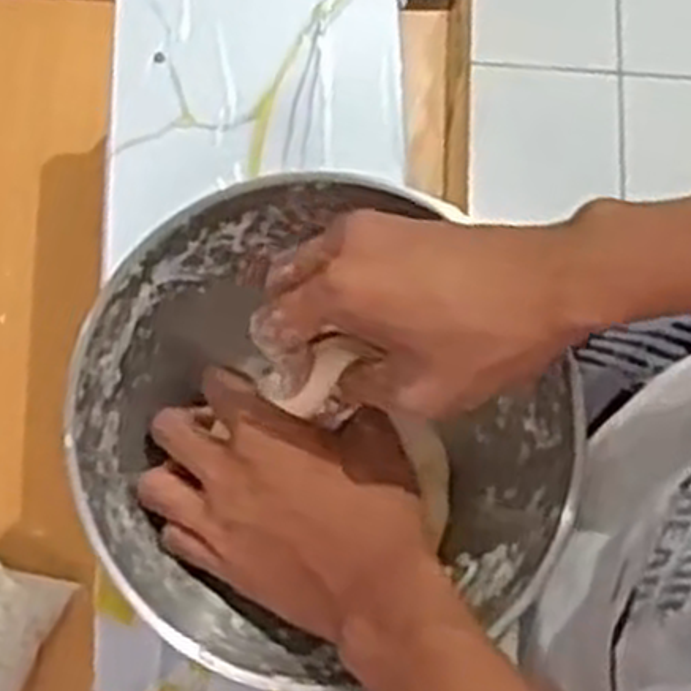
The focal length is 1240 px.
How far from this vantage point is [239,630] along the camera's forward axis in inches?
21.95

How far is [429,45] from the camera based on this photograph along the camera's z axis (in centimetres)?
82.2

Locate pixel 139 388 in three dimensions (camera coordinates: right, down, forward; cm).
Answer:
(-10.0, 2.1, 60.3)

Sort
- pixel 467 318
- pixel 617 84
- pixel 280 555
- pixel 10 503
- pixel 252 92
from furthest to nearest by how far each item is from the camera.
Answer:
pixel 617 84, pixel 10 503, pixel 252 92, pixel 280 555, pixel 467 318

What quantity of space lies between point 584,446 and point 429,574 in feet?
0.369

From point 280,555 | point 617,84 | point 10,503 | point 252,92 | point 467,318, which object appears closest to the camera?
point 467,318

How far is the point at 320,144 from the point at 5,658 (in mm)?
329

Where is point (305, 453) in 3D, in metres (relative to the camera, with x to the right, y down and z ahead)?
(-0.018, 0.046, 0.546)

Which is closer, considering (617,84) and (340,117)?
(340,117)

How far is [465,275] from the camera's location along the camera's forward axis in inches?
18.89

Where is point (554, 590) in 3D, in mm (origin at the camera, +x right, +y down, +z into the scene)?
(84, 99, 540)

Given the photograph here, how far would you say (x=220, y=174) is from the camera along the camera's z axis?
0.641 meters

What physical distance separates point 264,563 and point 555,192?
3.807ft

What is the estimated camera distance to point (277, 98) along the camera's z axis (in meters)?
0.657

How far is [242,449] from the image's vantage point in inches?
21.65

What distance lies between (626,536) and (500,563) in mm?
73

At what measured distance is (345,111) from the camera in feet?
2.160

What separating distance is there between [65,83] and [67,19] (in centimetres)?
4.4

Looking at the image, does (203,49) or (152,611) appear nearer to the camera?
(152,611)

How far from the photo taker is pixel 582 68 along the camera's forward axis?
1.615 m

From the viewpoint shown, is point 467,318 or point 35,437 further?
point 35,437

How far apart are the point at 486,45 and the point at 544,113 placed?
0.117 meters

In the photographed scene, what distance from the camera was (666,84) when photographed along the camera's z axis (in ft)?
5.345
